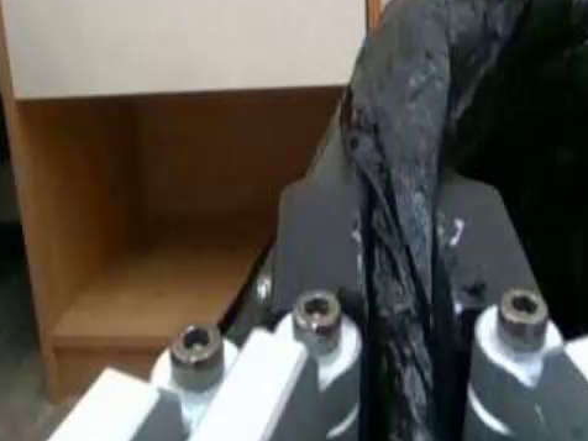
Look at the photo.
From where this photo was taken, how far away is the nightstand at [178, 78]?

0.598m

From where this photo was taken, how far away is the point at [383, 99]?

0.123m

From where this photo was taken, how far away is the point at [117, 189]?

0.857m

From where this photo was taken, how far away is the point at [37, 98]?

0.621m

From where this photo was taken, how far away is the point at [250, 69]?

0.583m

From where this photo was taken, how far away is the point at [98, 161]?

0.800m

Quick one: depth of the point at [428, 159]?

0.114m

